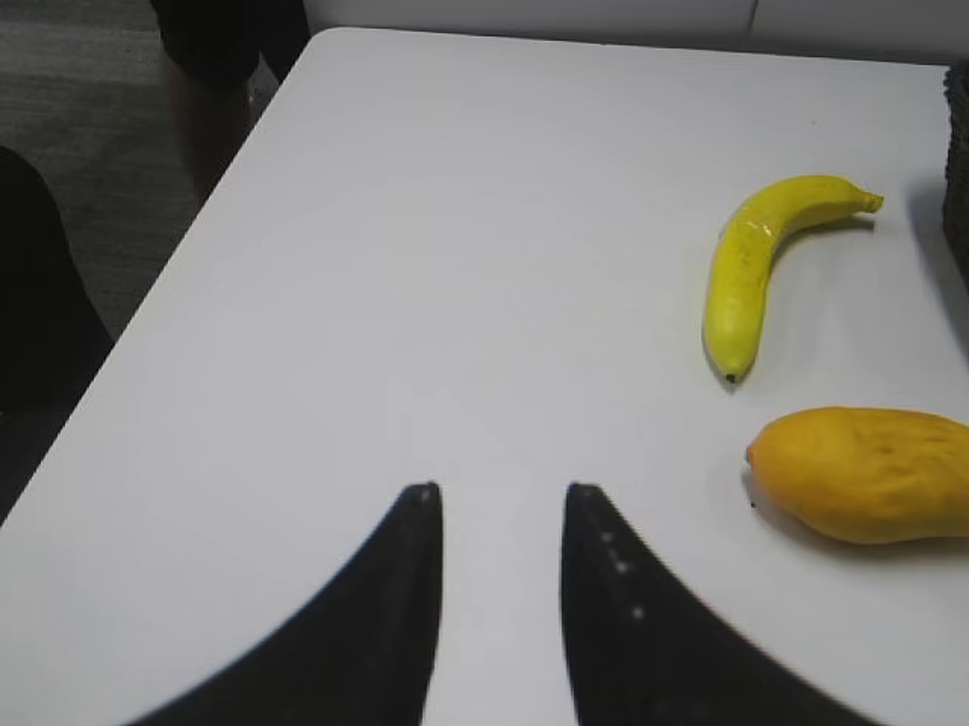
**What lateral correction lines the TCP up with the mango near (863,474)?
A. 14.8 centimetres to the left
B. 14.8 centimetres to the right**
B

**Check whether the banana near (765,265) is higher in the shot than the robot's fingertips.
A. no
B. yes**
B

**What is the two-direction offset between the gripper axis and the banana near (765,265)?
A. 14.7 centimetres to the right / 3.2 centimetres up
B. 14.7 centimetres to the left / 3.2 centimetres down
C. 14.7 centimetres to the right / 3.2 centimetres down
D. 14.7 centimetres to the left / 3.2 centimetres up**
C

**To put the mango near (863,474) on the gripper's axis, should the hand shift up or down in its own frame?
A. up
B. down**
B

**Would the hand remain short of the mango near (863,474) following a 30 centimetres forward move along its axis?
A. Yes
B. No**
B

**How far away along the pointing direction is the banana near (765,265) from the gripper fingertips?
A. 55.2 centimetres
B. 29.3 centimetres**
B

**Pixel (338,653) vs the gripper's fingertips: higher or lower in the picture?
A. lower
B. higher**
A

